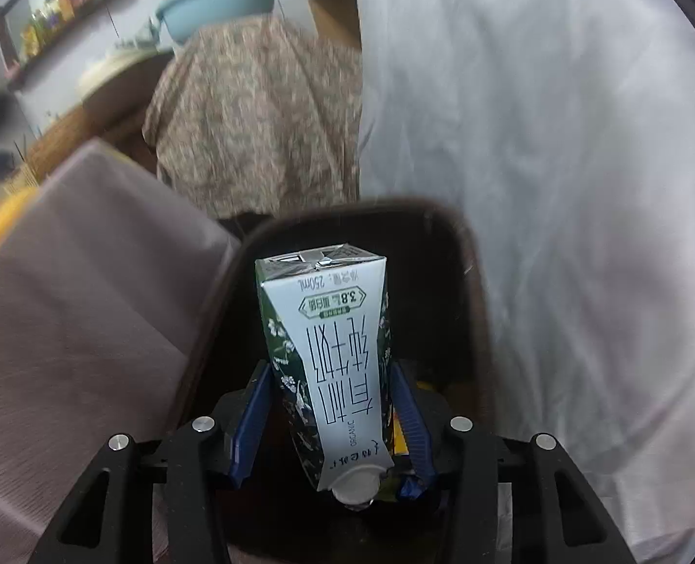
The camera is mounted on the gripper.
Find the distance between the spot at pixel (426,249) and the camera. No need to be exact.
0.27 meters from the camera.

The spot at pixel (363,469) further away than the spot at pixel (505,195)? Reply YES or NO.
NO

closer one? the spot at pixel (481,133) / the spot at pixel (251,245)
the spot at pixel (481,133)

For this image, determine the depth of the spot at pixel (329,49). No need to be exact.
Somewhere near 0.55 meters.

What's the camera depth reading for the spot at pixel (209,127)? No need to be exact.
About 0.58 meters.

